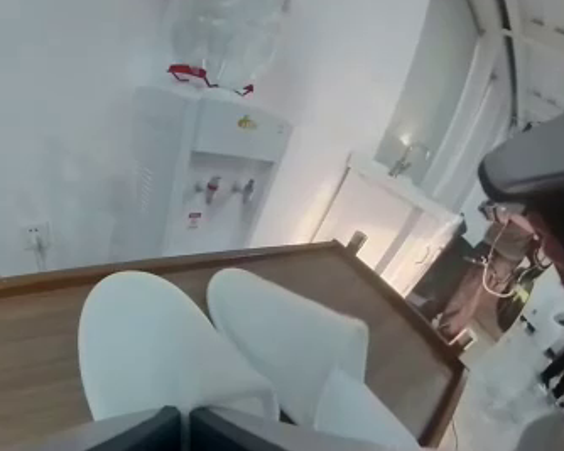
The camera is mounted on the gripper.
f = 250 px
What is the distance between the camera and the surface at (350, 257)?
0.461 metres.
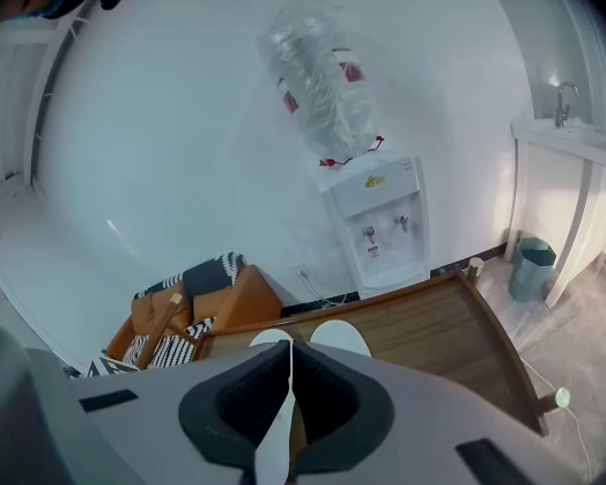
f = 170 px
What is the distance between the camera and the surface at (228, 191)?
0.788 metres.
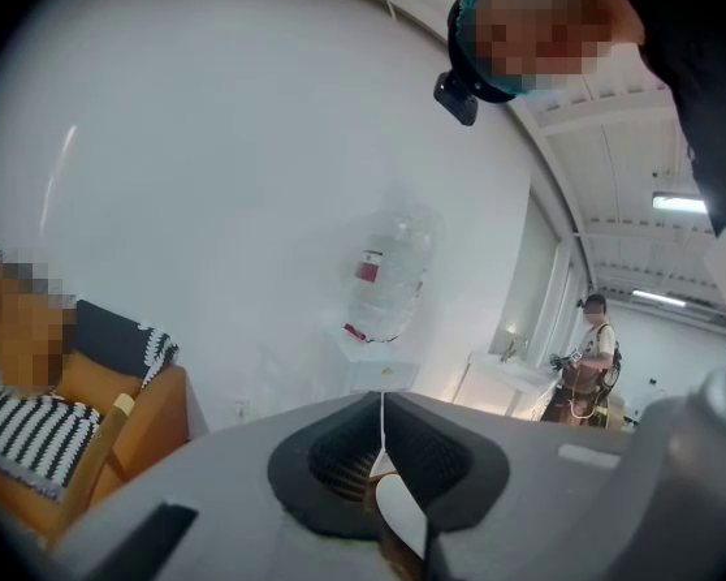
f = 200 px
What is the distance between the camera and the surface at (483, 179)?
1.037 metres.
